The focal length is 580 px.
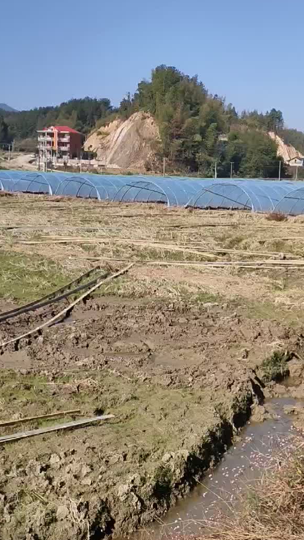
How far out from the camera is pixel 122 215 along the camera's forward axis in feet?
77.6

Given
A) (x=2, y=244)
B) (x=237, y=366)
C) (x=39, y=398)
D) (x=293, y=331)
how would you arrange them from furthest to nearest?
(x=2, y=244), (x=293, y=331), (x=237, y=366), (x=39, y=398)

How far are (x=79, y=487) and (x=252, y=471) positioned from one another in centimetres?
161

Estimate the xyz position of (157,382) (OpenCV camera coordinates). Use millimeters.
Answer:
(63, 1311, 6832)

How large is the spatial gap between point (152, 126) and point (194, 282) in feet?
205

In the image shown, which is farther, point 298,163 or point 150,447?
point 298,163

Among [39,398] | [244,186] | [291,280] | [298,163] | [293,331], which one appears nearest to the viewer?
[39,398]

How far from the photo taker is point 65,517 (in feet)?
13.9

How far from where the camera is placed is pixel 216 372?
726 cm

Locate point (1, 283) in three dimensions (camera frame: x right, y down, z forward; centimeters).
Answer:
(-296, 26, 1148)

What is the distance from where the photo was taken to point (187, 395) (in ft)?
21.5

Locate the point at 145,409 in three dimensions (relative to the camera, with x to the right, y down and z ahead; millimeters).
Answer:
(-67, 1443, 6097)

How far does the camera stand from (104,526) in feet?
14.2

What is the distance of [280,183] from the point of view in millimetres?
36711

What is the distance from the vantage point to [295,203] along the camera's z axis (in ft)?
92.6

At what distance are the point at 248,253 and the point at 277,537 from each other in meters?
11.6

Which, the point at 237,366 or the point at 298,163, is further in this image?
the point at 298,163

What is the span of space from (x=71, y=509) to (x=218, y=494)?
1330mm

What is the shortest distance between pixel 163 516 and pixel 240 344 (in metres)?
4.10

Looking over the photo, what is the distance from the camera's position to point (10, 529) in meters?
4.09

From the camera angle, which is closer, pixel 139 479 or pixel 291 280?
pixel 139 479

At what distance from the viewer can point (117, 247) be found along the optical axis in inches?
605

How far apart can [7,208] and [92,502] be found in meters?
22.2
